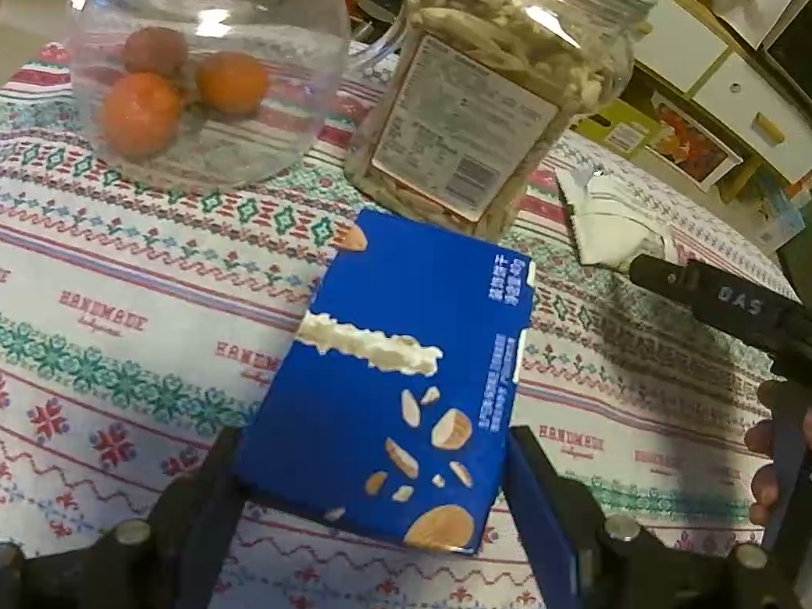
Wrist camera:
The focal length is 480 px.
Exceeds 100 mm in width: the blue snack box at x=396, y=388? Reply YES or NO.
NO
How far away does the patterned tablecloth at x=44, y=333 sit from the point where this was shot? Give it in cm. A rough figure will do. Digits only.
16
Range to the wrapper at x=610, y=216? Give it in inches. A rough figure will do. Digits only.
10
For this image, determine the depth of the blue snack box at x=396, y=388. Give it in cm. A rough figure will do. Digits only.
11
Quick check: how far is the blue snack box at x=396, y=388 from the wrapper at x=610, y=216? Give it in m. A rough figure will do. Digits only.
0.20
